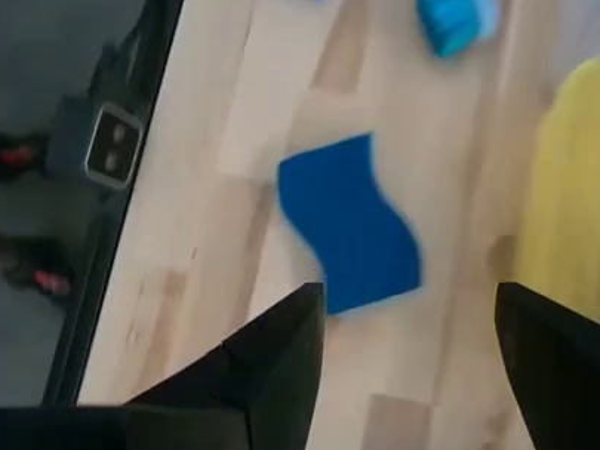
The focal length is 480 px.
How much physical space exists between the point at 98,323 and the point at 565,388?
0.317 metres

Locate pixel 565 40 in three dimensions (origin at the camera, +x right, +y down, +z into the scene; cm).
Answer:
(18.5, -13.0, 30.9)

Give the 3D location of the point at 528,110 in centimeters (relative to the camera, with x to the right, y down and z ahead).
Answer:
(15.6, -7.9, 30.8)

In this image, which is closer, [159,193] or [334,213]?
[334,213]

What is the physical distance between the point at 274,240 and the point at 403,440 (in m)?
0.152

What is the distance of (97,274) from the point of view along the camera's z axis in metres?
0.338

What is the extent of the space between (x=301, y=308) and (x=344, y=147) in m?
0.232

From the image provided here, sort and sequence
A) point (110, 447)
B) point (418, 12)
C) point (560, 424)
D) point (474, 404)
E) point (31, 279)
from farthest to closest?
point (31, 279) > point (418, 12) > point (474, 404) > point (560, 424) > point (110, 447)

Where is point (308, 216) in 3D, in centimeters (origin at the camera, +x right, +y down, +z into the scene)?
(0.7, -0.5, 30.8)

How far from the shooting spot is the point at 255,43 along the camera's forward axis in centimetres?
34.2

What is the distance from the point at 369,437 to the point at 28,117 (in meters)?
1.299

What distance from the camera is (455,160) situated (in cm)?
31.1

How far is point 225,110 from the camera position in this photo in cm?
33.9

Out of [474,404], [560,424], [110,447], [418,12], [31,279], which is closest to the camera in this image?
[110,447]

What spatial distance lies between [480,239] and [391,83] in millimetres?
122

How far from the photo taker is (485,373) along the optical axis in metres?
0.293

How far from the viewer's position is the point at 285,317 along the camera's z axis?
0.283 feet

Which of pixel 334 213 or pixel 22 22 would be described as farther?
pixel 22 22

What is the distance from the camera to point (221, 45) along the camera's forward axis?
0.345 metres

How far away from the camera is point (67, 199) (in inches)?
49.63

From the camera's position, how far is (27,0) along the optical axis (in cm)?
134.8

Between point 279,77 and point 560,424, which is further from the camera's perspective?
point 279,77

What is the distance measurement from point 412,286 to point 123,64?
0.234 m
